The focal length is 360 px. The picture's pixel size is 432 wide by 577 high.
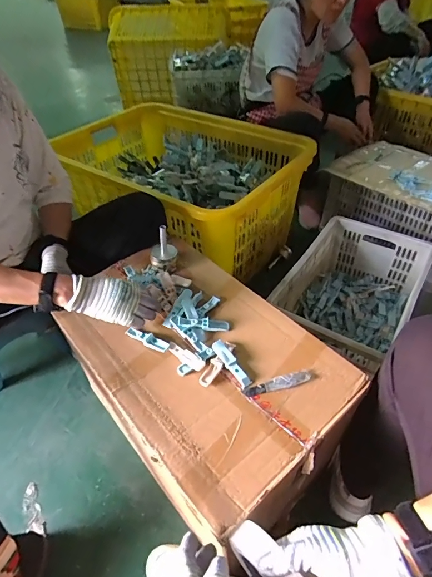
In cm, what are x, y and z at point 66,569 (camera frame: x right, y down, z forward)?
(-29.3, 55.1, 69.2)

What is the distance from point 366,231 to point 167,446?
0.866m

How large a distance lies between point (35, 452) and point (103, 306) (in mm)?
498

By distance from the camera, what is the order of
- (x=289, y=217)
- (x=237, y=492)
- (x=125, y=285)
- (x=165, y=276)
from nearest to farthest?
(x=237, y=492) < (x=125, y=285) < (x=165, y=276) < (x=289, y=217)

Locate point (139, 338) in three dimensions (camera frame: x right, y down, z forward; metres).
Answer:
(-0.151, 0.099, 0.707)

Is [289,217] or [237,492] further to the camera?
[289,217]

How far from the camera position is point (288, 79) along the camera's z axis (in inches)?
53.34

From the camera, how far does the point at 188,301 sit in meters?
0.745

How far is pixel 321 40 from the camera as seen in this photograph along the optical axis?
4.850ft

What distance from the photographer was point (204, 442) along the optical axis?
0.557 meters

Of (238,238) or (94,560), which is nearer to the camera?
(94,560)

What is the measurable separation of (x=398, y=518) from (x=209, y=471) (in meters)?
0.251

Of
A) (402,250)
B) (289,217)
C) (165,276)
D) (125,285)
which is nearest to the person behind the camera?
(125,285)

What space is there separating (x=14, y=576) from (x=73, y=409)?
0.371m

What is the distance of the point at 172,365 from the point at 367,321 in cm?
63.6

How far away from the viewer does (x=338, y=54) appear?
5.092 feet

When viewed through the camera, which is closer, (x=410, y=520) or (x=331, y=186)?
(x=410, y=520)

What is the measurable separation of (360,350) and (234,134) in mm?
1006

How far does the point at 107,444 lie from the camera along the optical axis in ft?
2.894

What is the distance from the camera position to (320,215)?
149.5 centimetres

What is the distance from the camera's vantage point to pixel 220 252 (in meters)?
1.085

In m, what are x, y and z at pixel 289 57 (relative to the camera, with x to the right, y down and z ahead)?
(0.281, -0.876, 1.384)

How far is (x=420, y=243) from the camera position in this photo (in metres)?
1.017
